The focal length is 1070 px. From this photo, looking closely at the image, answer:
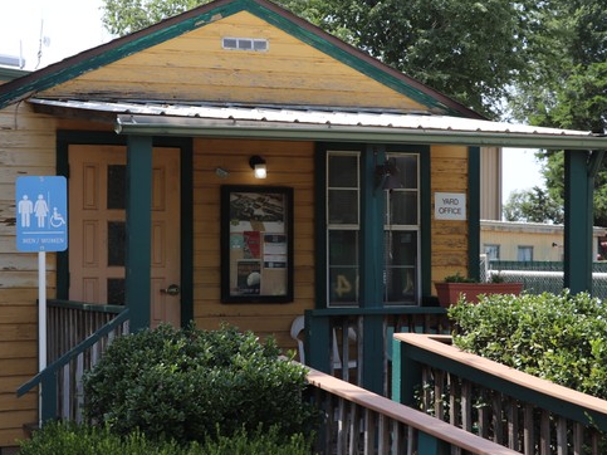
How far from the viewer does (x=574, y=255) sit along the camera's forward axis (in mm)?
8987

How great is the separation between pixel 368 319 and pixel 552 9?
22453mm

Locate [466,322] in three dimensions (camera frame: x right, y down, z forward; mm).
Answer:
(986, 575, 6590)

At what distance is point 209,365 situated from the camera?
569 cm

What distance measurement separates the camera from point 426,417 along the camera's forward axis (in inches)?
181

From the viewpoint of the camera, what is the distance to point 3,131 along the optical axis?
28.5ft

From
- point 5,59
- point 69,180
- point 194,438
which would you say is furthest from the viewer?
point 5,59

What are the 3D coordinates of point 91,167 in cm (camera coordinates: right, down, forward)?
(-186, -52, 930)

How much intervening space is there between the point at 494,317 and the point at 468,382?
48 centimetres

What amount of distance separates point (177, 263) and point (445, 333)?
8.43 feet

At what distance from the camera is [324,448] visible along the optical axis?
218 inches

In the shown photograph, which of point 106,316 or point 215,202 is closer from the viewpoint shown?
point 106,316

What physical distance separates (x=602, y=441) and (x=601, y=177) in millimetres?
31477

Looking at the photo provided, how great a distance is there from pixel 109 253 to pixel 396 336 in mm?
3779

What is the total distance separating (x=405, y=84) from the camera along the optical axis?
10507 millimetres

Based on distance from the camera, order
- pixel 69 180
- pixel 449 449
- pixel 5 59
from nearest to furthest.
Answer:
pixel 449 449 < pixel 69 180 < pixel 5 59

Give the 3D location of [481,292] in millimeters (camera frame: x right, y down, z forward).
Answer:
(1538, 559, 9412)

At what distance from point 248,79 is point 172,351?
4.65 metres

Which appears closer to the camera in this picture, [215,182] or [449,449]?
[449,449]

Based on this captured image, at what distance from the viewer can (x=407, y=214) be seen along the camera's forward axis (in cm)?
1037

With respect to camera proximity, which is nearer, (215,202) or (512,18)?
(215,202)

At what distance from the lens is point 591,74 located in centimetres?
3611

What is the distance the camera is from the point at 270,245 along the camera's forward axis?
32.8 ft
